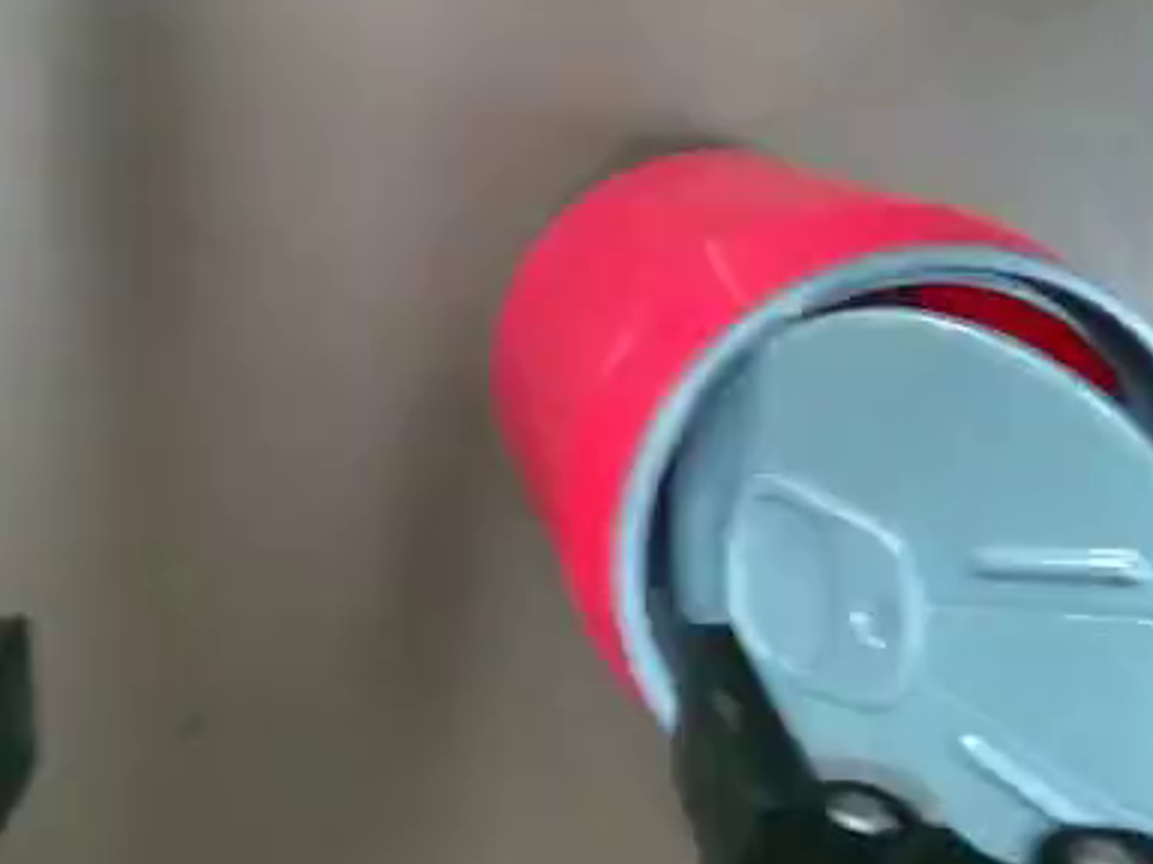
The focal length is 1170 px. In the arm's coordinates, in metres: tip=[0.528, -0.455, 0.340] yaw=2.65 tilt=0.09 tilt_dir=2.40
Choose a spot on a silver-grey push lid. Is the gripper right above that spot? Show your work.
Silver-grey push lid: at (989, 604)
Going straight down, the gripper lands at: (347, 269)
Offset right in the picture ≈ 0.172 m
Offset up in the picture ≈ -0.065 m
Picture right, in the arm's axes = (cos(yaw), sin(yaw)) = (cos(2.65), sin(2.65)) = (-0.882, 0.472)
Picture up, in the arm's axes = (-sin(yaw), cos(yaw)) = (-0.472, -0.882)
Move = offset right * picture right + offset up * picture up = 0.172 * (-0.882, 0.472) + (-0.065) * (-0.472, -0.882) = (-0.121, 0.139) m
Goal = tip + move = (0.528, -0.455) + (-0.121, 0.139) = (0.407, -0.316) m
Length of the move = sqrt((-0.121)^2 + 0.139^2) = 0.184 m
Lined up (within 0.02 m)? 0.184 >= 0.02, so no
